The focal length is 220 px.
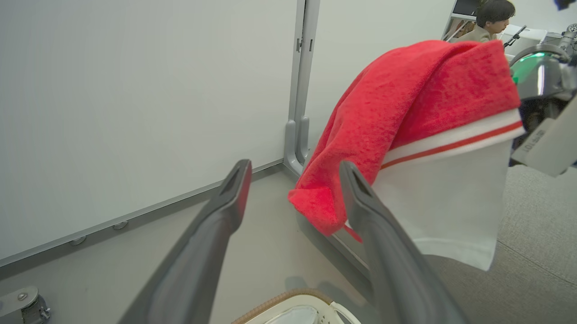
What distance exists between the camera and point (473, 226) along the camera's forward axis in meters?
0.156

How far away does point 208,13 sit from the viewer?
47.7 cm

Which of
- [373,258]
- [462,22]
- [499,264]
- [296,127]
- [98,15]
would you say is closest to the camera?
[373,258]

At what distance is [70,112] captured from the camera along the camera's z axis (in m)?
0.410

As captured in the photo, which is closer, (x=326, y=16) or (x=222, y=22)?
(x=222, y=22)

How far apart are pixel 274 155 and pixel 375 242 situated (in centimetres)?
76.4

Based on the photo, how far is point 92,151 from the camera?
0.464m

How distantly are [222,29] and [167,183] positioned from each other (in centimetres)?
43.7

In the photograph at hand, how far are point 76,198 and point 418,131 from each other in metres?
0.682

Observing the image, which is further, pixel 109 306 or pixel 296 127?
pixel 296 127

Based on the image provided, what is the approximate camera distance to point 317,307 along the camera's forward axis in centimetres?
40.3

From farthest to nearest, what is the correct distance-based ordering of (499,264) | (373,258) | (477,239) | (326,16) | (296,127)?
(296,127) → (326,16) → (499,264) → (477,239) → (373,258)

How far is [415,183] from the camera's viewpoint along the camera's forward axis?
0.168m

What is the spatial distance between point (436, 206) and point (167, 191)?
2.150 feet

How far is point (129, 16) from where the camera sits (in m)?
0.397

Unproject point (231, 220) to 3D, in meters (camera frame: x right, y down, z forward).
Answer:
(-0.021, 0.025, 0.082)

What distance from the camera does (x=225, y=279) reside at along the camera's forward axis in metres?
0.537

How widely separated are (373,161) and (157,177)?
23.73 inches

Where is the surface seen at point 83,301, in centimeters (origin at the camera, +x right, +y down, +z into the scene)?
(-46.4, 33.5, 46.0)

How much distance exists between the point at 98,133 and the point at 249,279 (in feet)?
1.579

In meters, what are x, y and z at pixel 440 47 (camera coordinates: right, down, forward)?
(0.097, -0.068, 0.136)

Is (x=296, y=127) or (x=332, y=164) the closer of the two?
(x=332, y=164)

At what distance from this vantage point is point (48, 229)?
1.562 ft
